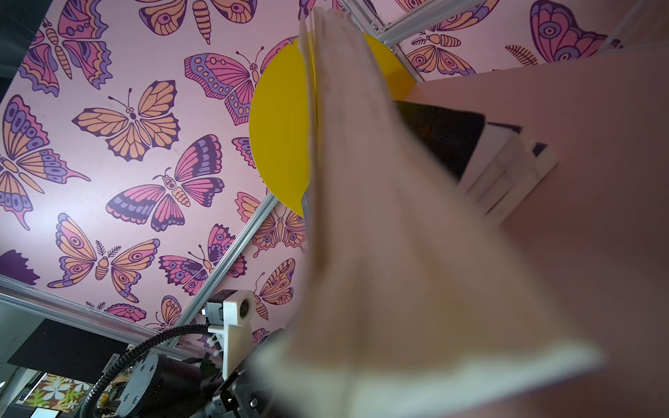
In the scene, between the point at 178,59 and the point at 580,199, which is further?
the point at 178,59

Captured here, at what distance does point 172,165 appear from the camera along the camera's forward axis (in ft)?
1.937

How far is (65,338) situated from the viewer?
27.28 inches

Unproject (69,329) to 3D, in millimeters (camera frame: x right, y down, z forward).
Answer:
(-772, 351, 703)

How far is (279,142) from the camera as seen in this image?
0.848 ft

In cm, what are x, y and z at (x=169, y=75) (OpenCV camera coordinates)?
(-35.8, -27.1, 53.1)

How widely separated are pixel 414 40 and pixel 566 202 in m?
0.558

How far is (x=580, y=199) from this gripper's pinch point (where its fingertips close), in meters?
0.117

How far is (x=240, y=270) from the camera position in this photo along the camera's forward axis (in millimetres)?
717

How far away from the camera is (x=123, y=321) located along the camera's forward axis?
0.689 metres

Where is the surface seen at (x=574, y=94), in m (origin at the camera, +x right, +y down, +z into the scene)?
(0.126, -0.052, 0.120)

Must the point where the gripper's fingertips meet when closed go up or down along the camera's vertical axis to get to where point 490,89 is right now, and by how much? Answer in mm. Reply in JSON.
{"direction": "up", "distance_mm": 128}

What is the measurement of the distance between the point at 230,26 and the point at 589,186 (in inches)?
25.53

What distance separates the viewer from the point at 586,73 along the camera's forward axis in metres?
0.121

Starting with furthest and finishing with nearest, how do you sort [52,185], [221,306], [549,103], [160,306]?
[160,306] → [52,185] → [221,306] → [549,103]

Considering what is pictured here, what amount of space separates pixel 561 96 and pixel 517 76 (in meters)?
0.041

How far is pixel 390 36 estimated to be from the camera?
0.529 meters

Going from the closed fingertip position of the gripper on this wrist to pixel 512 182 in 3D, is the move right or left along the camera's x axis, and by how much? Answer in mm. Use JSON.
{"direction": "right", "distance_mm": 88}

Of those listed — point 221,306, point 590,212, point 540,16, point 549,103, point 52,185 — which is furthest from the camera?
point 52,185

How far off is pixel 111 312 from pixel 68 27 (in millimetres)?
666

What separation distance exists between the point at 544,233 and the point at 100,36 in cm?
76.0

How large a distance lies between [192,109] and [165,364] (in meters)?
0.500

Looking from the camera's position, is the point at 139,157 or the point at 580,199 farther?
the point at 139,157

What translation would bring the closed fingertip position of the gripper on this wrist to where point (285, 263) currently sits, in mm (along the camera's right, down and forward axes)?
(-134, 125, 650)

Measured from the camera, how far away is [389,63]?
0.257m

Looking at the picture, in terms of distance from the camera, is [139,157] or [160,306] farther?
[160,306]

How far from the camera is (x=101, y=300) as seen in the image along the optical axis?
0.658 meters
